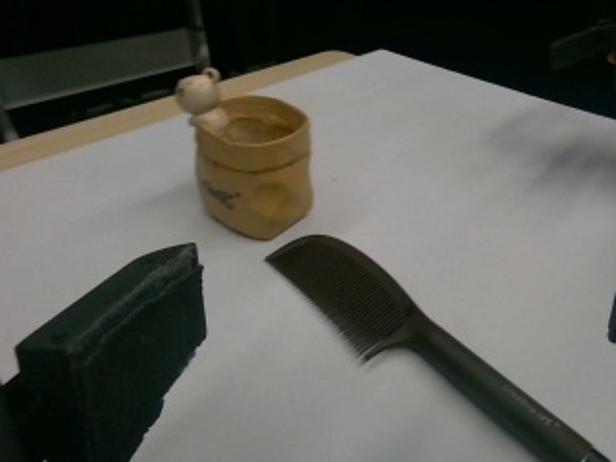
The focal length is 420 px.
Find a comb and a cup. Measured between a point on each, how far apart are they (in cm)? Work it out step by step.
Comb: at (347, 285), depth ≈ 26.3 cm
Cup: at (255, 153), depth ≈ 25.1 cm
Difference in the image plane ≈ 9.9 cm
Depth difference = 26.3 − 25.1 = 1.2 cm
Distance = √(difference in the image plane² + depth difference²) = √(9.9² + 1.2²) = 10.0 cm
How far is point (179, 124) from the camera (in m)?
0.427
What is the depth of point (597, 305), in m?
0.273
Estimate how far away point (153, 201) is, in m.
0.323
